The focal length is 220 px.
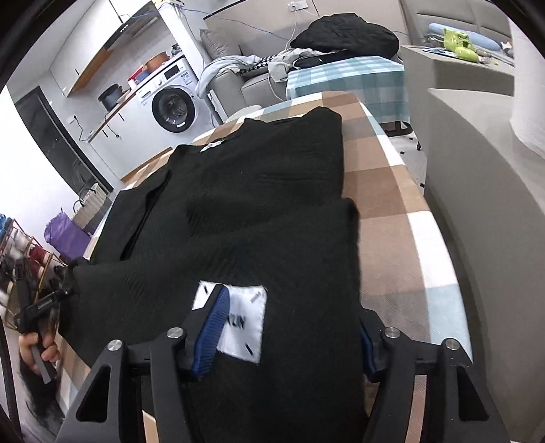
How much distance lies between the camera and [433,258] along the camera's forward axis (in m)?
0.121

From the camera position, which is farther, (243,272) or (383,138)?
(383,138)

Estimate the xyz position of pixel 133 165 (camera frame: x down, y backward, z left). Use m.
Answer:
(-0.803, -2.506, 1.929)

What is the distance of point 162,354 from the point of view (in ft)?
0.196

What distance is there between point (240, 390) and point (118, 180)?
359.2 cm

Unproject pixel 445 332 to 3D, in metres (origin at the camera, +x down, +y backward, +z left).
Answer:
(0.065, -0.087, -0.105)

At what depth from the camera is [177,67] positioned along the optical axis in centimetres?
152.4

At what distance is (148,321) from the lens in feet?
0.534

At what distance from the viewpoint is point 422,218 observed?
0.145 metres

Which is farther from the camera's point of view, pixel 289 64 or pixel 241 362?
pixel 289 64

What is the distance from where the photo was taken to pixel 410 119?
29.56 inches

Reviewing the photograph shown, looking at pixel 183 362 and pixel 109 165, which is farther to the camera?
pixel 109 165

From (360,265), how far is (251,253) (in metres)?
0.081

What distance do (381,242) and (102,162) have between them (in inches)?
141.41

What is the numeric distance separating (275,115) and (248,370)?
0.427 m

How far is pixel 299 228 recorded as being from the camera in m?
0.161

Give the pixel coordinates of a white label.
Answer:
(232,322)

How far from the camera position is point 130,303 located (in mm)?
181
